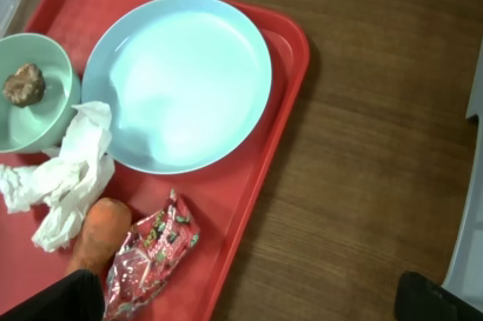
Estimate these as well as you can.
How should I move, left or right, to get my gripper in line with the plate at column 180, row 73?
Looks like left.
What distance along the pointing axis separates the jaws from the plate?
It's 0.31 metres.
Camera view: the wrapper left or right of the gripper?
Left!
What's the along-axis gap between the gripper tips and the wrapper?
0.19 metres in the pointing direction.
